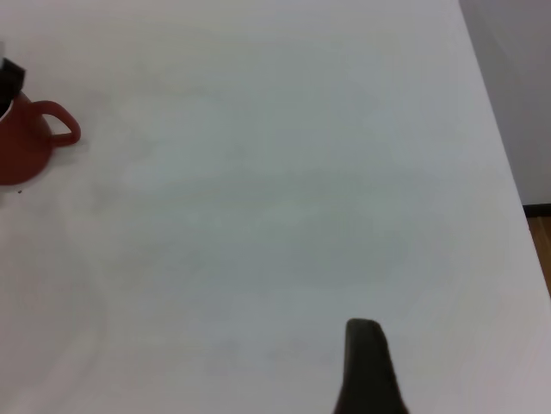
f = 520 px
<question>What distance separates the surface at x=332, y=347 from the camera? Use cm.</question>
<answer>Around 41.5 cm</answer>
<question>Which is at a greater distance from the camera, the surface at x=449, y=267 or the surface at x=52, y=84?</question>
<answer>The surface at x=52, y=84</answer>
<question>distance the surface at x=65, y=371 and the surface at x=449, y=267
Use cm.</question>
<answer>Around 32.2 cm</answer>
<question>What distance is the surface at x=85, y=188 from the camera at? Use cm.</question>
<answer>Around 48.5 cm</answer>
